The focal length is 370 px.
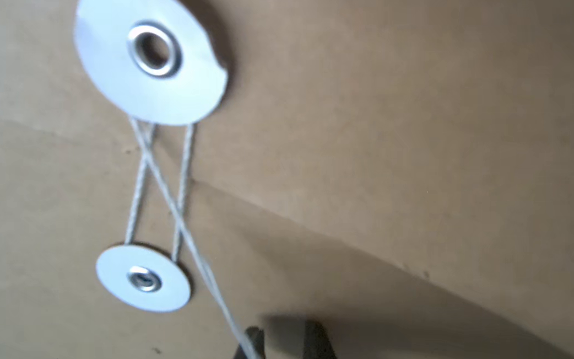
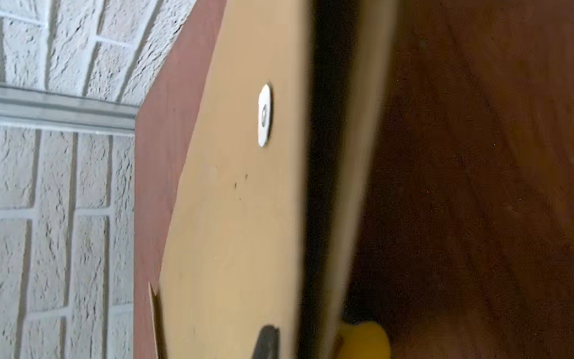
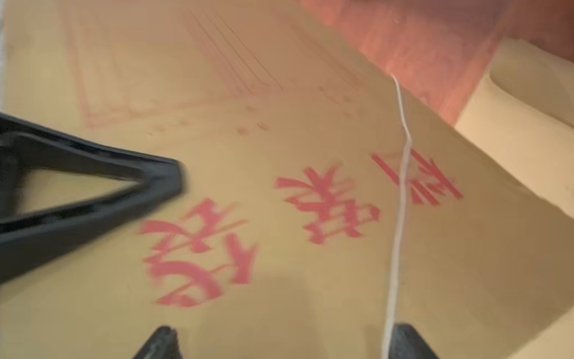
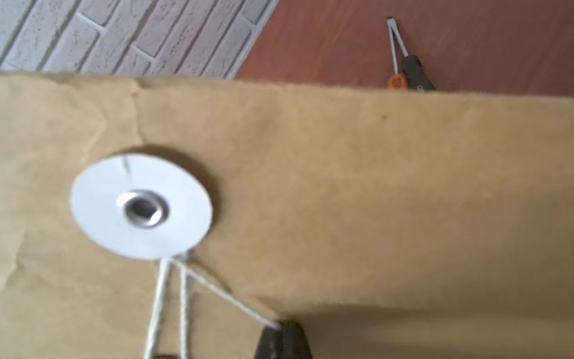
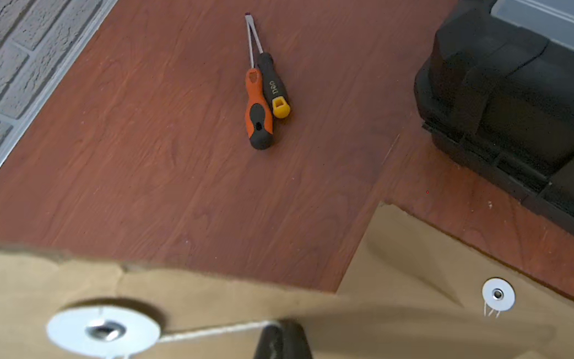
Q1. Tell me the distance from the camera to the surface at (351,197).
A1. Approximately 0.390 m.

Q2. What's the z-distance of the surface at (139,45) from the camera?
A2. Approximately 0.543 m.

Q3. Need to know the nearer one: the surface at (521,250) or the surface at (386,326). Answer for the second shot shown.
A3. The surface at (521,250).

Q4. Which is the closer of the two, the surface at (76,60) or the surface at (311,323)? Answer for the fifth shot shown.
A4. The surface at (311,323).

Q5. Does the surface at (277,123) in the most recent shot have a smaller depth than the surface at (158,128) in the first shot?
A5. Nope.

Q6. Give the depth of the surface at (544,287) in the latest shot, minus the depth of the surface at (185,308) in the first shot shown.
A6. 0.211 m.

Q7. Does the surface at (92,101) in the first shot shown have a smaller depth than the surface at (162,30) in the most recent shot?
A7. Yep.

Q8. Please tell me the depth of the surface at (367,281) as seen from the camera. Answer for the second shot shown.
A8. Approximately 0.134 m.

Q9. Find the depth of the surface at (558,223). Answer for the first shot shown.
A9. Approximately 0.062 m.

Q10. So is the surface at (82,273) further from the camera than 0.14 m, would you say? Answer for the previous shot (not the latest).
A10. Nope.

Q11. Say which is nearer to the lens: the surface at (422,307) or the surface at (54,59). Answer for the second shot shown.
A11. The surface at (422,307).

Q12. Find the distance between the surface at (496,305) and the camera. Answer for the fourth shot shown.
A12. Approximately 0.085 m.

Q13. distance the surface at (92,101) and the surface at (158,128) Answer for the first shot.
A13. Approximately 0.013 m.

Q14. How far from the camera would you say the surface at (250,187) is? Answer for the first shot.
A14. Approximately 0.073 m.

